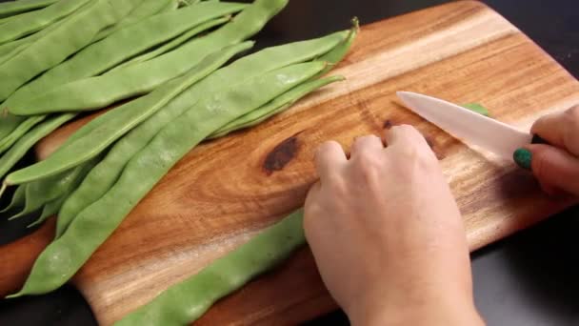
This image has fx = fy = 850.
Operator: How far is the knife at pixel [469, 124] from pixel [187, 59]? Give it in m.
Robot: Roughly 0.19 m in a straight line.
Operator: what is distance of the knife at pixel [469, 124] to the camera
Give it in m.
Robot: 0.51 m.
Operator: i need the depth for pixel [295, 124]
Give it in m.
Robot: Pixel [295, 124] sits about 0.54 m away.
